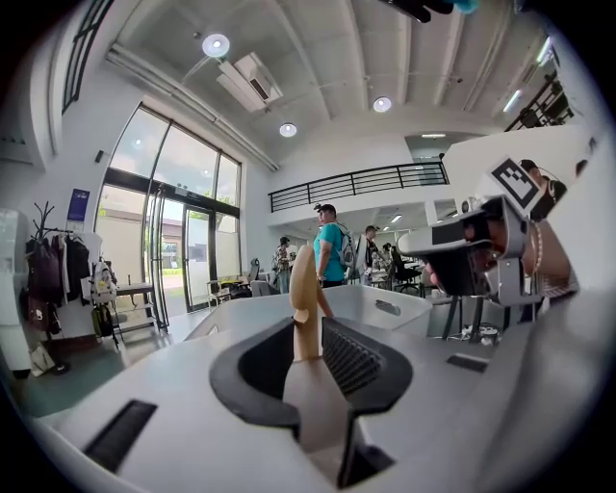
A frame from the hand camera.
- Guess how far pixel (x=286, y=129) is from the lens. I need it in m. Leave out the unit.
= 3.87
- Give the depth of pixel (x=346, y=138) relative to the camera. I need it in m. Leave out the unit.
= 4.59
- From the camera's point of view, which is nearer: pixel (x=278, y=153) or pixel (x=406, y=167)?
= pixel (x=406, y=167)
